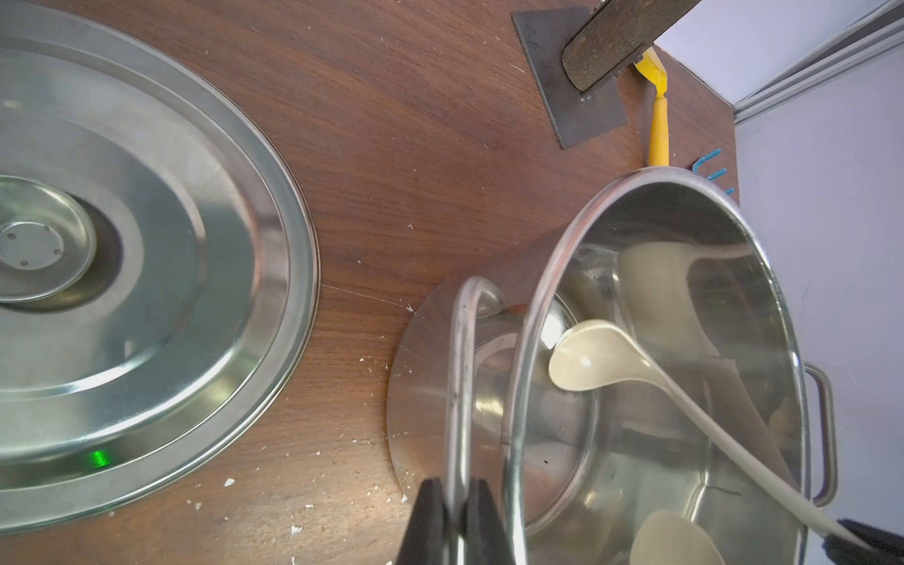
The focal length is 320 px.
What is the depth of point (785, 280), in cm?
60.4
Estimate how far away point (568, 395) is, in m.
0.331
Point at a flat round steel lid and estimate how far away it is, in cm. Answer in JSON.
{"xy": [148, 294], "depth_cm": 18.9}
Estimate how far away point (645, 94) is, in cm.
51.5
